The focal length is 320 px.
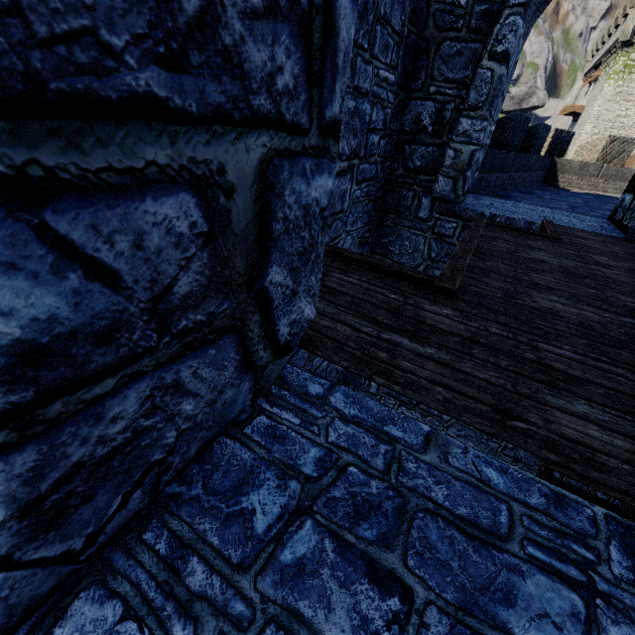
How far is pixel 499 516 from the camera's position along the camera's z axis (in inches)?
42.4

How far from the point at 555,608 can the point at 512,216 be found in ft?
21.3

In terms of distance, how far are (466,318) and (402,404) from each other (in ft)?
24.0

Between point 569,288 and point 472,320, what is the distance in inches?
60.4

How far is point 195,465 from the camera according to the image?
110 cm

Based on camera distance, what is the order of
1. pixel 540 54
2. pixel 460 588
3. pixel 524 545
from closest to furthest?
pixel 460 588 < pixel 524 545 < pixel 540 54

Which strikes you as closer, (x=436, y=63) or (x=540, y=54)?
(x=436, y=63)

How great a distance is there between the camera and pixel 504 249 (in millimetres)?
3881

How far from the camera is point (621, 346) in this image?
2150mm

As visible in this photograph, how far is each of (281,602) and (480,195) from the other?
8.74m

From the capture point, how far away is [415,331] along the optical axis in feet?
6.55

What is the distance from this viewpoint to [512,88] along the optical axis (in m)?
64.7

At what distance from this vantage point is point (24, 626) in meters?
0.72

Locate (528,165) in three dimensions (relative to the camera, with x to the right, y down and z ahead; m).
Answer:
(6.84, -4.94, 10.30)

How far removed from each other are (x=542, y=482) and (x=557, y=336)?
1.32 metres

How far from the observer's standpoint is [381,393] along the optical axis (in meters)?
9.18

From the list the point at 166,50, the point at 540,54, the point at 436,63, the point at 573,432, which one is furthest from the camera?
the point at 540,54

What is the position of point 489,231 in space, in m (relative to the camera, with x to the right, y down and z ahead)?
(2.48, -1.24, 4.58)

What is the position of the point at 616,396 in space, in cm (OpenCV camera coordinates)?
(159, 42, 169)

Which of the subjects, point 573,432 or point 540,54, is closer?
point 573,432

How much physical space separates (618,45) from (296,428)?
1712 inches

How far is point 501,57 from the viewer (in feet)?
16.2

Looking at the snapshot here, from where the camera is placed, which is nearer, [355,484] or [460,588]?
[460,588]
